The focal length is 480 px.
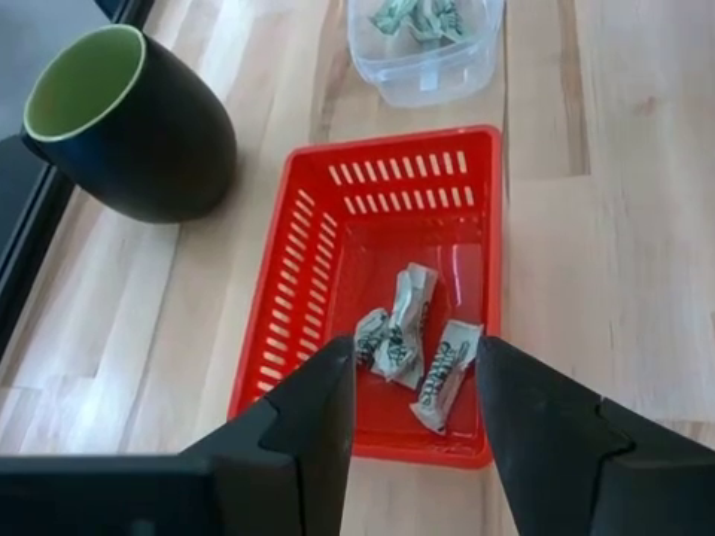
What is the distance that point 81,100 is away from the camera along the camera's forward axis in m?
0.31

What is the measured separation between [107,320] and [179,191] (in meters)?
0.11

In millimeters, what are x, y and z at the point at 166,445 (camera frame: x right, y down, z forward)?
(-110, 102, 278)

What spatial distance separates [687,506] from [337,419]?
0.05 meters

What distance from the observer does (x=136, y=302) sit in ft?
1.10

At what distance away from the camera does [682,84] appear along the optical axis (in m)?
0.26

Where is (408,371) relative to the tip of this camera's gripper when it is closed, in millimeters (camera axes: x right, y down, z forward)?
(12, 31, 128)

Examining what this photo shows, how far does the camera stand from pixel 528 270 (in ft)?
0.81

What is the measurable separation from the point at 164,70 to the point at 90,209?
17.3 cm

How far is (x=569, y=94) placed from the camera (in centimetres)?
28.4

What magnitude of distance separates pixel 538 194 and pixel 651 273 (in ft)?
0.23

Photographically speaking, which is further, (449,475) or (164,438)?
(164,438)

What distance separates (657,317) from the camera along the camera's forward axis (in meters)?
0.21

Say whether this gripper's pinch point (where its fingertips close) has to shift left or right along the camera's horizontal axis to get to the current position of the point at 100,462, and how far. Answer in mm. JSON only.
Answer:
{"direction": "left", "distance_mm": 33}

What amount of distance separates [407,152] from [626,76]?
0.478ft

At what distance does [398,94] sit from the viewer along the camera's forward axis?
31.3cm

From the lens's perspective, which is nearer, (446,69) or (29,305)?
(446,69)

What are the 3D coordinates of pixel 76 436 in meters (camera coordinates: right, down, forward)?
(-0.175, 0.105, 0.303)

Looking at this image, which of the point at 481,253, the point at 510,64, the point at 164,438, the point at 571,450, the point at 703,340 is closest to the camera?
the point at 571,450

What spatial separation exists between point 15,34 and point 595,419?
336.7 centimetres

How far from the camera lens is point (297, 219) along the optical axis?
0.26 m

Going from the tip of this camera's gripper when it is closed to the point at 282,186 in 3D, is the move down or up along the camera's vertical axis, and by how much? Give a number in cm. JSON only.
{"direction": "up", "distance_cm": 6.3}

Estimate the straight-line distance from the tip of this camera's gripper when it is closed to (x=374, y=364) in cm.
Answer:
14.1

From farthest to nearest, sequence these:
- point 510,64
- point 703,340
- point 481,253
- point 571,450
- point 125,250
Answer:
point 125,250 > point 510,64 > point 481,253 > point 703,340 > point 571,450

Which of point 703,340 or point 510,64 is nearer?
point 703,340

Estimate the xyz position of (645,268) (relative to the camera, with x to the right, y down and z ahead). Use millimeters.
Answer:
(139, 0, 226)

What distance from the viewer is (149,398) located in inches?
11.65
